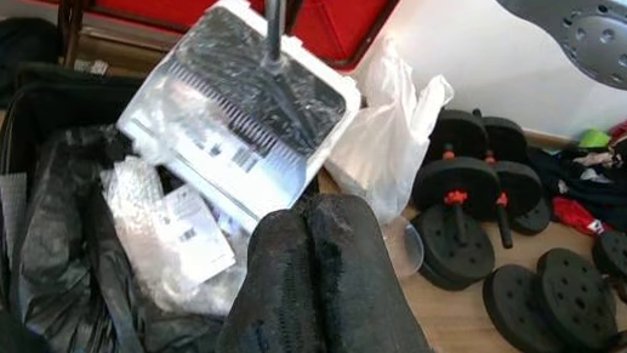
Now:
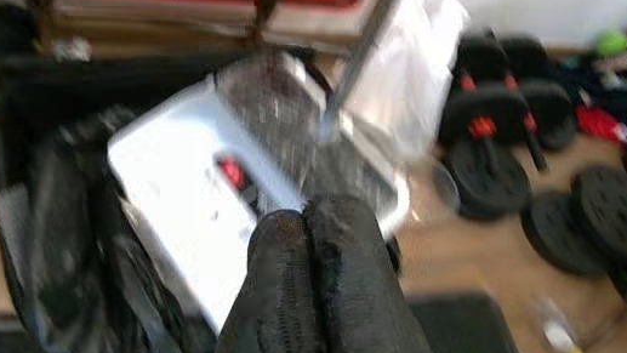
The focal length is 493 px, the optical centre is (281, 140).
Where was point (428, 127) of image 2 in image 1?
[404, 189]
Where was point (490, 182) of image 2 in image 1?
[456, 249]
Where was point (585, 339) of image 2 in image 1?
out of view
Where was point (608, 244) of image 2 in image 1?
[561, 326]
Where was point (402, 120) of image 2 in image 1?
[380, 179]
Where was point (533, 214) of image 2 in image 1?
[494, 286]
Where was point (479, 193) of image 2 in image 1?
[444, 258]
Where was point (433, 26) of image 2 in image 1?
[419, 97]
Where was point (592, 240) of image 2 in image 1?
[547, 321]
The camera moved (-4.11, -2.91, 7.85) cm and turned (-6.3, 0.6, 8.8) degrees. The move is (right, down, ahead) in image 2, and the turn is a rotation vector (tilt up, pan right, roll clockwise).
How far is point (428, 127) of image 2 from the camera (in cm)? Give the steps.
Match in image 1: (404, 189)
Lens distortion: small
With the camera's turn undone = (404, 189) rotated by (6.3, -0.6, -8.8) degrees = (400, 116)
Shift in x = 400 − 428 = -28 px
Pixels from centre = 400 − 281 = 119 px
Depth = (focal length × move right − pixels from centre × move ahead) / shift = (493 × (-4.11) − 119 × 7.85) / (-28) = (-2026.23 − 934.15) / (-28) = -2960.38 / (-28) = 105.7 cm
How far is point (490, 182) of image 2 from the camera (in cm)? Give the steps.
Match in image 1: (456, 249)
Lens distortion: small
With the camera's turn undone = (456, 249) rotated by (6.3, -0.6, -8.8) degrees = (458, 166)
Shift in x = 458 − 490 = -32 px
Pixels from centre = 458 − 281 = 177 px
Depth = (focal length × move right − pixels from centre × move ahead) / shift = (493 × (-4.11) − 177 × 7.85) / (-32) = (-2026.23 − 1389.45) / (-32) = -3415.68 / (-32) = 106.7 cm
